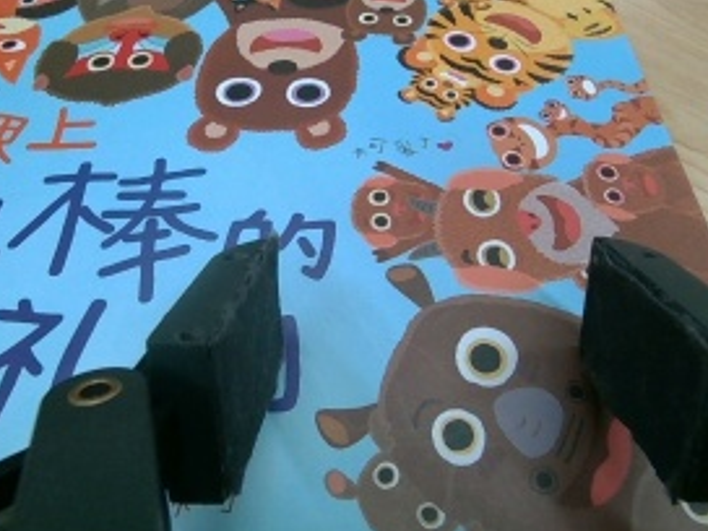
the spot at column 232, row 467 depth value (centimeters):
6.9
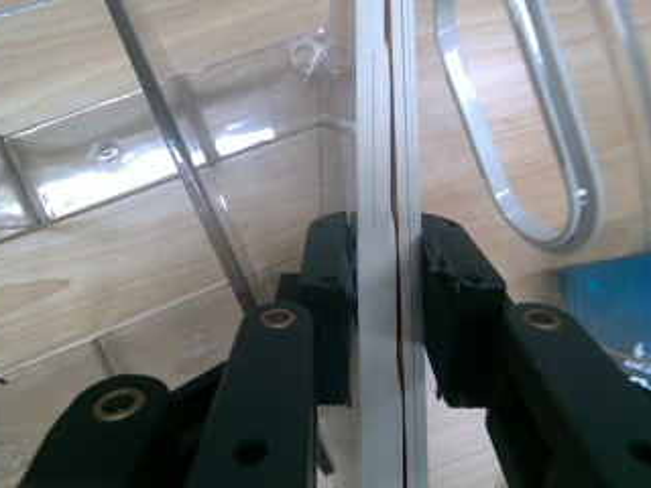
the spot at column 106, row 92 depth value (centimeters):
20.3
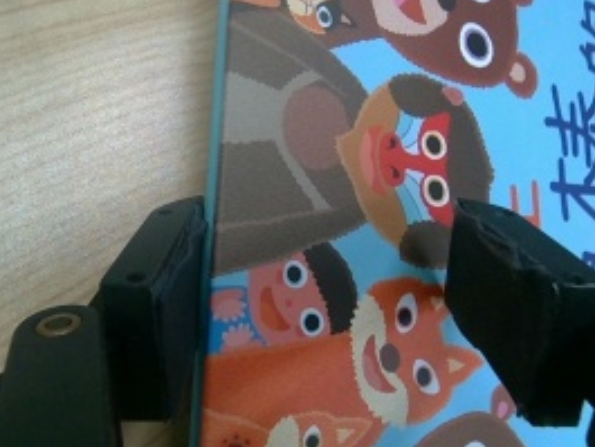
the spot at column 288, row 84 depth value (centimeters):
10.5
